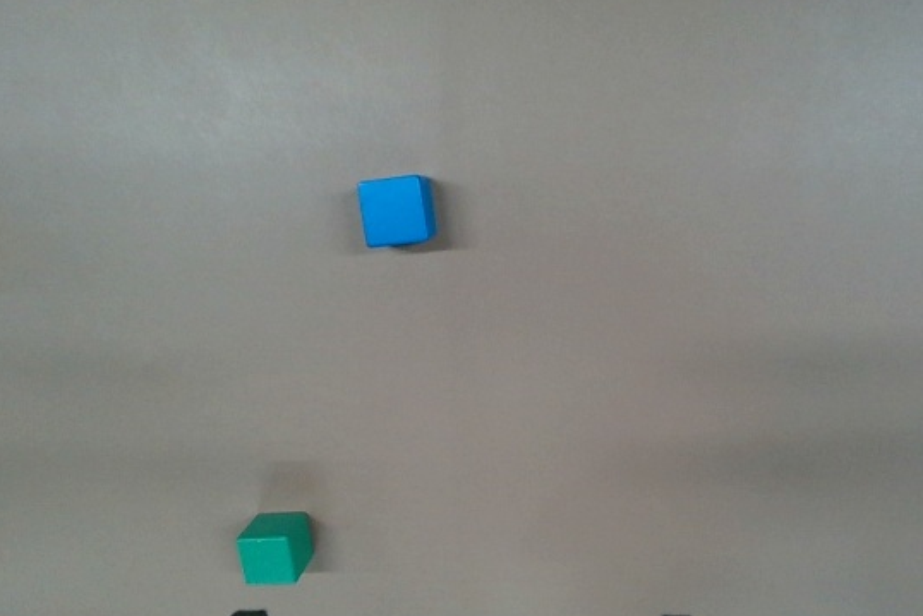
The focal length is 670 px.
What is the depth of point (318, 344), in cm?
58.4
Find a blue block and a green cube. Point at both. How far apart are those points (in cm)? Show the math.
Blue block: at (398, 206), depth ≈ 50.2 cm
Green cube: at (277, 541), depth ≈ 58.4 cm
Difference across the image ≈ 29.8 cm
Depth difference = 58.4 − 50.2 = 8.2 cm
Total distance = √(difference across the image² + depth difference²) = √(29.8² + 8.2²) = 30.9 cm
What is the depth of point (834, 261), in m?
0.547
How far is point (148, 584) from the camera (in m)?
0.660
